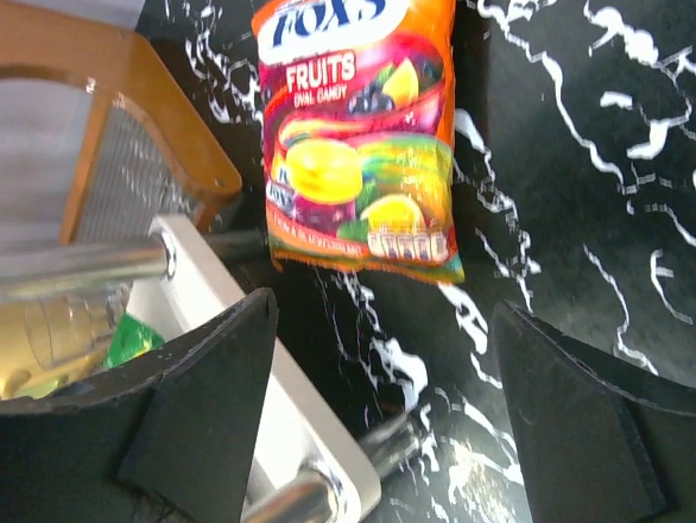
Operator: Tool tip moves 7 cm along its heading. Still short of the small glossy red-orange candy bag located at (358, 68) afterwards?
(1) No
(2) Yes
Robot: (2)
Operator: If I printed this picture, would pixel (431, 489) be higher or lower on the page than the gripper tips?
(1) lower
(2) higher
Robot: (1)
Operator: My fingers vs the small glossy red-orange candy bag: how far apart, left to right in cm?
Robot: left: 1.0 cm
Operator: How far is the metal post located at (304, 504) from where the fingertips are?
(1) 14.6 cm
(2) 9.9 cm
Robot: (2)
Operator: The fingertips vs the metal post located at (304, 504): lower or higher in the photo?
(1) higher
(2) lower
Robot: (1)
